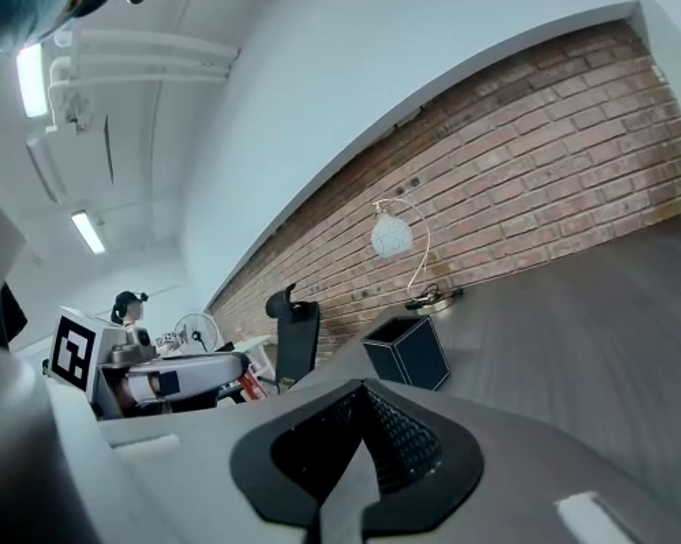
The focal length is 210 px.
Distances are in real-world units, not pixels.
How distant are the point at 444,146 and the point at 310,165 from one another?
555mm

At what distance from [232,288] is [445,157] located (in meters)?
2.445

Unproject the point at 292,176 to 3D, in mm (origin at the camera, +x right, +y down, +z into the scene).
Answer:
(-238, -463, 958)

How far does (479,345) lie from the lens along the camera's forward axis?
12.74 inches

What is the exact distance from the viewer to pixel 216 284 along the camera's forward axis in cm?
230.5

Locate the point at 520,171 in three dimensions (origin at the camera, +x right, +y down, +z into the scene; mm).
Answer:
(550, -328, 466)

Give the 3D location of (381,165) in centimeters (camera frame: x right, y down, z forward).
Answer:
(15.9, -44.0, 78.5)

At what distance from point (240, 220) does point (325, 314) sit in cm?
92.1

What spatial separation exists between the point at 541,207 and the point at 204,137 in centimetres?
251.4

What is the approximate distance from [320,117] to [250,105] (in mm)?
692

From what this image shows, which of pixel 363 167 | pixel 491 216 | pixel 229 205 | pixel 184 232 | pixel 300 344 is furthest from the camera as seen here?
pixel 184 232

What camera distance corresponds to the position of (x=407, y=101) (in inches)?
21.18

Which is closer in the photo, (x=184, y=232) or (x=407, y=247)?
(x=407, y=247)

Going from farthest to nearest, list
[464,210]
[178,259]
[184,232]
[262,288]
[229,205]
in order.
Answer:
1. [178,259]
2. [184,232]
3. [262,288]
4. [229,205]
5. [464,210]

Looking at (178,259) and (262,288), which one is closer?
(262,288)

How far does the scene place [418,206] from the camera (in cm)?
73.3

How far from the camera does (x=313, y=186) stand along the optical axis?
0.947 m

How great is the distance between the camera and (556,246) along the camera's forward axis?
1.450 feet

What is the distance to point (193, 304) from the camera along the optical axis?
3.430 meters

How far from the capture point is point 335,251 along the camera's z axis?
1.083 metres

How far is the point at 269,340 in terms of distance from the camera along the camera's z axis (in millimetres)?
1984

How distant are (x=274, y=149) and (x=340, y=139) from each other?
46.3 centimetres

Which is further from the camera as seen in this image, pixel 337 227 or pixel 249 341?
pixel 249 341
